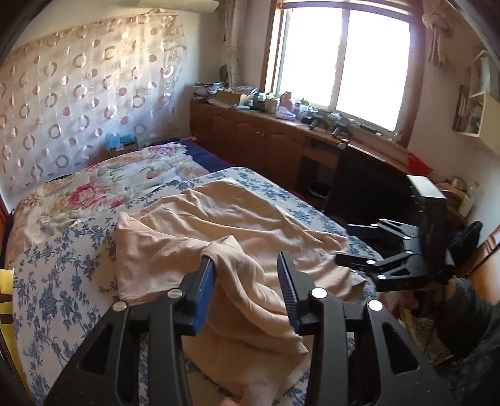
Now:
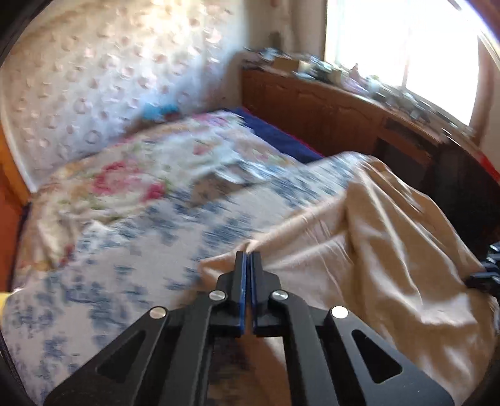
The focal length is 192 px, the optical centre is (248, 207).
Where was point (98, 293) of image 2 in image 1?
[95, 229]
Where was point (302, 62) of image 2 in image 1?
[242, 95]
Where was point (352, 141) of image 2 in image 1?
[283, 162]
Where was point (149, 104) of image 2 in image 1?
[112, 134]
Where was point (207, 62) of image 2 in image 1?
[162, 96]
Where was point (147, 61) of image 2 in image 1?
[111, 93]
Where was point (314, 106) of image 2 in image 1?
[250, 134]
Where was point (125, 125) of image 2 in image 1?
[90, 152]
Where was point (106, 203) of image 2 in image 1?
[81, 214]
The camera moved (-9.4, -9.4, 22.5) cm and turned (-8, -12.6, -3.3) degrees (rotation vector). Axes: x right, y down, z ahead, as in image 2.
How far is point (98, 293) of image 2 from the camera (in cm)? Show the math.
Same point in image 1: (95, 229)
Lens distortion: too large to triangulate
Depth: about 11.9 cm
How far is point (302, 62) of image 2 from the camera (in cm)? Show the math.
Same point in image 1: (242, 95)
Lens distortion: too large to triangulate
Depth: about 116.5 cm
